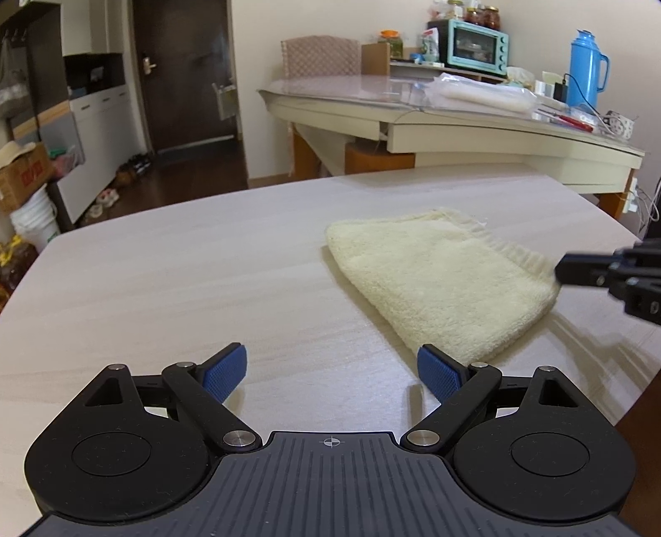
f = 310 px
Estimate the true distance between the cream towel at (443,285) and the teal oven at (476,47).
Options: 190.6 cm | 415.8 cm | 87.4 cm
190.6 cm
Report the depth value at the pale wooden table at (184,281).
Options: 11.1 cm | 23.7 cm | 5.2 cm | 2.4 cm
23.7 cm
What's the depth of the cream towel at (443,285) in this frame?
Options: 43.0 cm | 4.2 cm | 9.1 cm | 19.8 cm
19.8 cm
